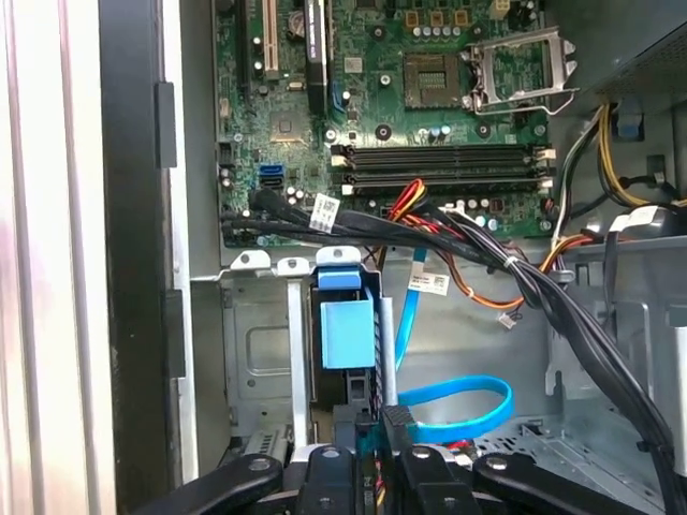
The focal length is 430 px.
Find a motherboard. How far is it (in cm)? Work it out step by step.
Pixel: (345, 101)
Edge pixels: (217, 119), (546, 119)
Size in pixels = 546 - 217 = 329 px
Physical size: about 24.3 cm
Distance from the camera = focal length * physical size / size in pixels = 430 * 24.3 / 329 = 31.8 cm
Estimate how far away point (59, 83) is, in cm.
31.8
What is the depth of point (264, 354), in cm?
31.8
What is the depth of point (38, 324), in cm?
31.5
